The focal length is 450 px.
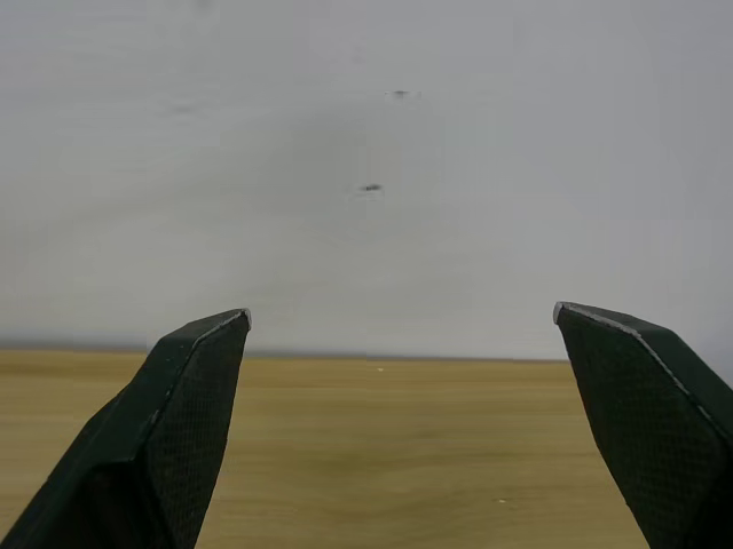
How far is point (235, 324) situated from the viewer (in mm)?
93

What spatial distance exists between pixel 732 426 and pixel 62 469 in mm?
87

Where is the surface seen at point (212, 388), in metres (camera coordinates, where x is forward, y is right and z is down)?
(0.077, -0.026, 0.020)

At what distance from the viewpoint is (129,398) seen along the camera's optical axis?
0.064 metres

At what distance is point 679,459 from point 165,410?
7.2 cm

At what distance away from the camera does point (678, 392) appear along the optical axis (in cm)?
6.3

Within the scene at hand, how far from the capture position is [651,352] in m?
0.069

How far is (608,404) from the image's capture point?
0.079 m

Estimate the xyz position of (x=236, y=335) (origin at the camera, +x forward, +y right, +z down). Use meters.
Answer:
(0.093, -0.027, 0.013)

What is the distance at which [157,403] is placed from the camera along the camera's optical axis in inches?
2.41

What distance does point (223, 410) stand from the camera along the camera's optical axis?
8.3 cm

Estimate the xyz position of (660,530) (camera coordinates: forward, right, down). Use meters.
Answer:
(0.066, 0.044, 0.038)

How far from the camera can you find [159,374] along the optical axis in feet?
0.219

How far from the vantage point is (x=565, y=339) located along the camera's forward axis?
99mm
